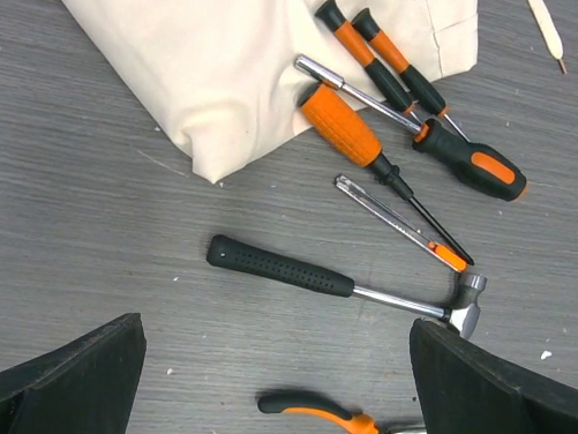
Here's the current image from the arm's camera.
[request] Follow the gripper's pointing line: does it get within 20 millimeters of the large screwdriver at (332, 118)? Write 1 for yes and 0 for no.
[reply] 0
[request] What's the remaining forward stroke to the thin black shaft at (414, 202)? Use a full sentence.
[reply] The fingertips would come level with the thin black shaft at (414, 202) after a forward move of 174 millimeters.
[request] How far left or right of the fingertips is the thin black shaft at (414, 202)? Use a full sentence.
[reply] I need to move sideways to line up with the thin black shaft at (414, 202), and the move is 100 millimeters right.
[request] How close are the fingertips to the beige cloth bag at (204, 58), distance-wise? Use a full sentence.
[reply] The beige cloth bag sits 201 millimeters from the gripper's fingertips.
